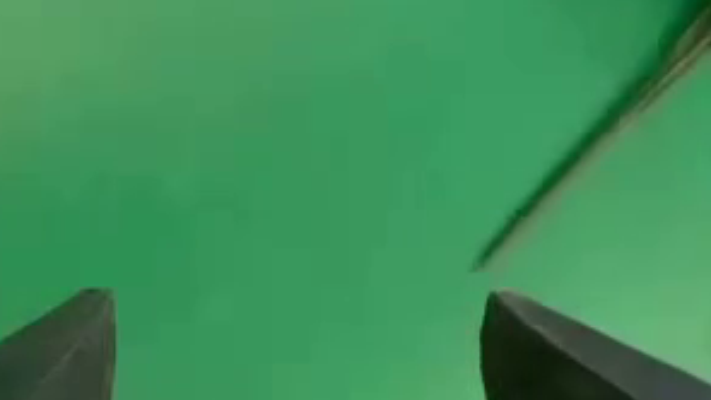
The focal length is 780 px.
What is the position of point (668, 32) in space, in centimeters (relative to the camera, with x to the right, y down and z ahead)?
(12.5, -6.9, 34.7)

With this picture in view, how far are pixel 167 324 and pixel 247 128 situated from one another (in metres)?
0.073

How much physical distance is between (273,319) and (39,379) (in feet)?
0.697

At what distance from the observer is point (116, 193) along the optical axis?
0.828 ft

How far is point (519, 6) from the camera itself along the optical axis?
315mm

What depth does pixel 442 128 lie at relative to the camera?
0.305m

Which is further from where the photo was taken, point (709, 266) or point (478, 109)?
point (709, 266)

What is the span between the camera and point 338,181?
28.8 centimetres

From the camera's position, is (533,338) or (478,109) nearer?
(533,338)

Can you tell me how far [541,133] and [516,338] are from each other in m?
0.236

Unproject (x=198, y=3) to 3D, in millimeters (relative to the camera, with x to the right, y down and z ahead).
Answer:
(-53, -67, 260)

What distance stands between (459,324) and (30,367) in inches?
2.03

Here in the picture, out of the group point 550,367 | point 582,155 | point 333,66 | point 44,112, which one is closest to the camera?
point 550,367

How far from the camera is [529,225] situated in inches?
12.80

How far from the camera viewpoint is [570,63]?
327 millimetres

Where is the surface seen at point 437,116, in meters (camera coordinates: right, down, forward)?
(0.029, -0.031, 0.303)

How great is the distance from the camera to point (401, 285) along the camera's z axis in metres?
0.303

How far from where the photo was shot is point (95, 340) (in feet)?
0.284

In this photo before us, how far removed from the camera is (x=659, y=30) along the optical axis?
34.4 cm

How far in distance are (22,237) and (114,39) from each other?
72 mm

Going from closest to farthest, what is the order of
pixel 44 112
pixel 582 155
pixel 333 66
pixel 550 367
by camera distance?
pixel 550 367, pixel 44 112, pixel 333 66, pixel 582 155

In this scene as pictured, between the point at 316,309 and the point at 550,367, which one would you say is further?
the point at 316,309

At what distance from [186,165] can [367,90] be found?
0.238 ft
